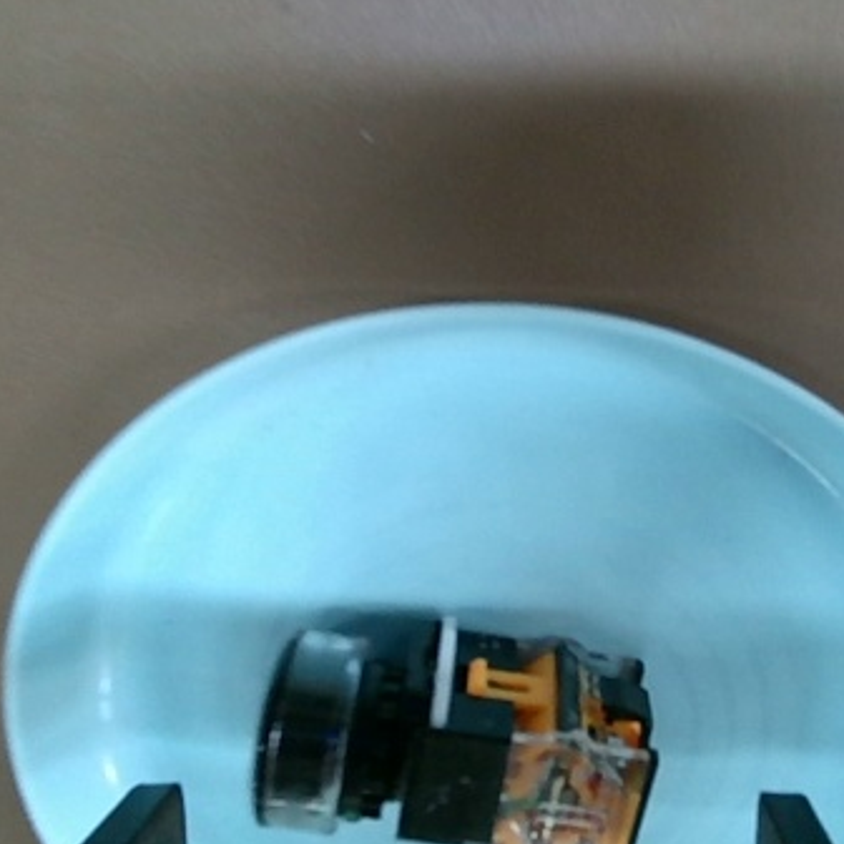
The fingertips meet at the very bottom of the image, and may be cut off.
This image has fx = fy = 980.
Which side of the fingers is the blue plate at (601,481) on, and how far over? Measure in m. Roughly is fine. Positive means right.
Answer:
0.02
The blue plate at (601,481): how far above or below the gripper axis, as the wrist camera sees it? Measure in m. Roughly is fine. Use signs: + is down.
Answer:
-0.05
